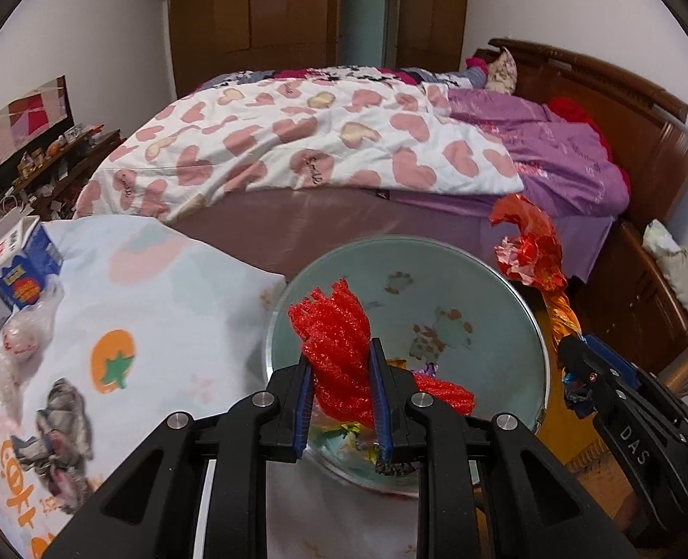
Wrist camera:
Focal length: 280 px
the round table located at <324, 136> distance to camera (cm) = no round table visible
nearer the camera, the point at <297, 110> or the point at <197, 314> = point at <197, 314>
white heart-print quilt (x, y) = <294, 145>
